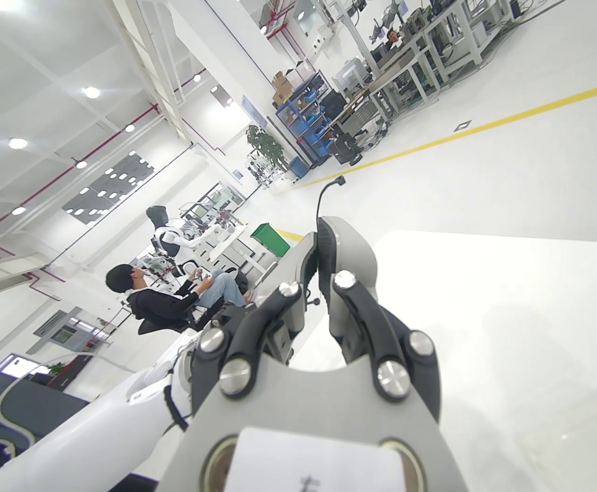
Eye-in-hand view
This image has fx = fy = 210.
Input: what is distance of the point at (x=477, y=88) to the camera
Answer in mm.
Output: It's roughly 2340 millimetres from the lens.
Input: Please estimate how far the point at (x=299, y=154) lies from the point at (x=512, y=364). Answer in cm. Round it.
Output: approx 521 centimetres
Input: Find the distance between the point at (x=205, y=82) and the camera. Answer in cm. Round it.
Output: Estimated at 588 centimetres.
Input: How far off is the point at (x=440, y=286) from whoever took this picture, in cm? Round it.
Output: Roughly 35 centimetres.
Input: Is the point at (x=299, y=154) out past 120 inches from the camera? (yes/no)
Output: yes
